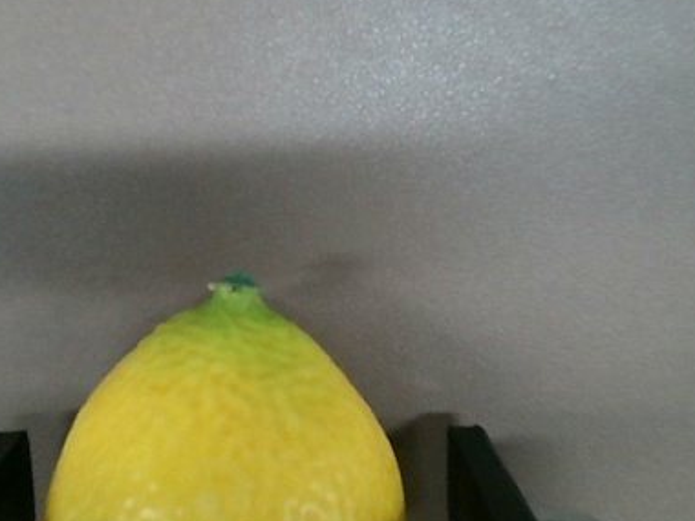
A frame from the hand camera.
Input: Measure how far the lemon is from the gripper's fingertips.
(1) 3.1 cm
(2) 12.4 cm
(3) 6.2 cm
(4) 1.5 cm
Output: (3) 6.2 cm
